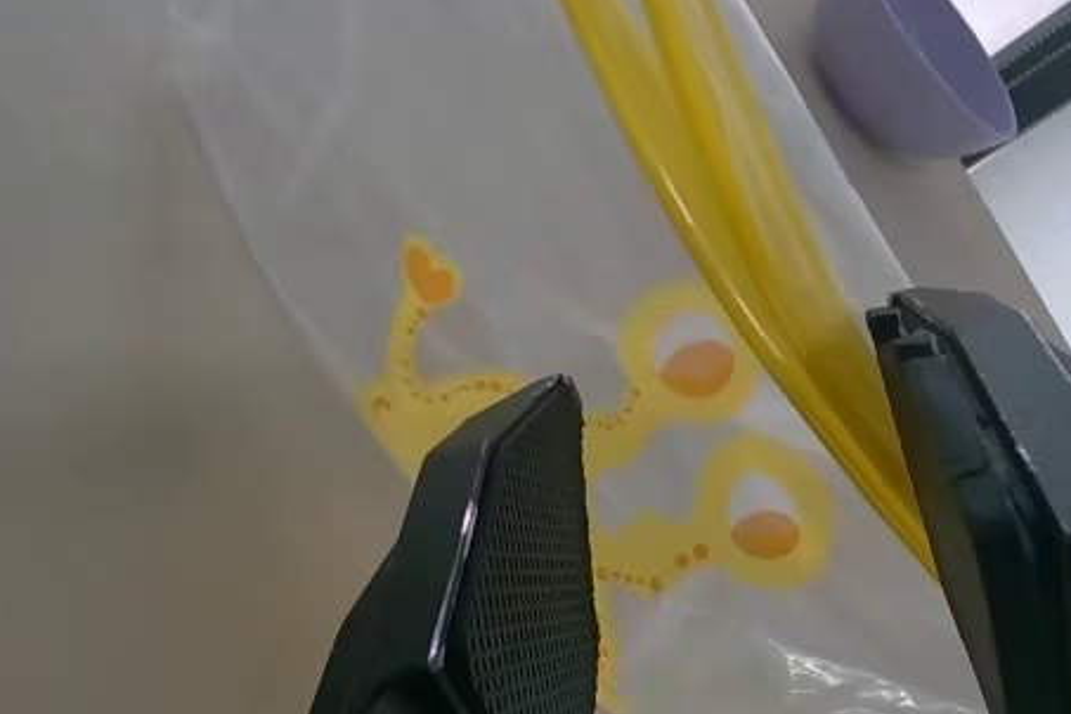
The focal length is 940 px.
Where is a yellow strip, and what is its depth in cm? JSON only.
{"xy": [689, 109], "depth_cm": 9.3}
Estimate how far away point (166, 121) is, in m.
0.19
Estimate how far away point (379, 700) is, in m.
0.06
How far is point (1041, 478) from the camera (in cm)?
6.1
